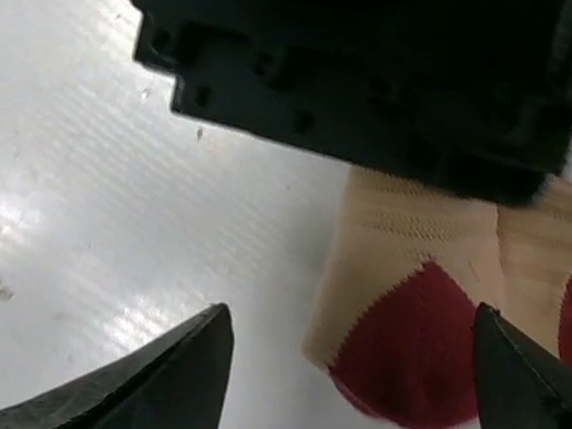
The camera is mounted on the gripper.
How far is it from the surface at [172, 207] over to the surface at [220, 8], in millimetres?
116 mm

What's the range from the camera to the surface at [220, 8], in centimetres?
10.4 cm

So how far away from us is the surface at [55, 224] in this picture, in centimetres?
21.4 cm

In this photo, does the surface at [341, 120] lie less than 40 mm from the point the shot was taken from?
nope

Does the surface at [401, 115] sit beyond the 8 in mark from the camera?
nope

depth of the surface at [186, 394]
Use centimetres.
11.5 cm

